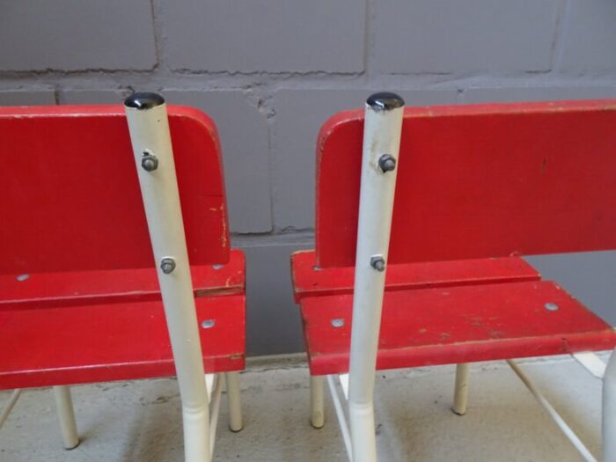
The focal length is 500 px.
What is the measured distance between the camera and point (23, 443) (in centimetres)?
115

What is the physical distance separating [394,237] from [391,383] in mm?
879

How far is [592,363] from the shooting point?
734 millimetres

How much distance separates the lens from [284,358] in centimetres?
140

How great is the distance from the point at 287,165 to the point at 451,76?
0.44 metres

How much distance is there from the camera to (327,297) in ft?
2.74

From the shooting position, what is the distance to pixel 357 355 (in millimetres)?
604

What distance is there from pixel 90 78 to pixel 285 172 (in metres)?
0.47

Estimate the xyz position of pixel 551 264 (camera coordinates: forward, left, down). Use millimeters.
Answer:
(1419, -684, 94)

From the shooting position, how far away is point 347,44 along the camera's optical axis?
112cm

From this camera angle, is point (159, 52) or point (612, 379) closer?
point (612, 379)

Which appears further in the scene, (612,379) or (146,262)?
(612,379)

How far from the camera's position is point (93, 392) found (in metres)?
1.31

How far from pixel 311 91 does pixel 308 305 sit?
1.83ft

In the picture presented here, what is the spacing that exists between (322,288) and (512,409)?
27.6 inches

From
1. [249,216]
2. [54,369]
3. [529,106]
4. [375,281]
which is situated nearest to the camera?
[529,106]

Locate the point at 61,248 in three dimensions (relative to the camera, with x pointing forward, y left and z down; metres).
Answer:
(0.52, 0.26, 0.02)

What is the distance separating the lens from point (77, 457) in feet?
3.64

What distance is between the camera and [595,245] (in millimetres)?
596

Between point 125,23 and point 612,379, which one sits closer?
point 612,379

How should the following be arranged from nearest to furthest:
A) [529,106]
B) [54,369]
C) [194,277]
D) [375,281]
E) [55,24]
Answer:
[529,106], [375,281], [54,369], [194,277], [55,24]

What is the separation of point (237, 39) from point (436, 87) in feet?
1.56

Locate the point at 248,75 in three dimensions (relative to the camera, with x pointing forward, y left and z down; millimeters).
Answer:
(1123, 132, -347)
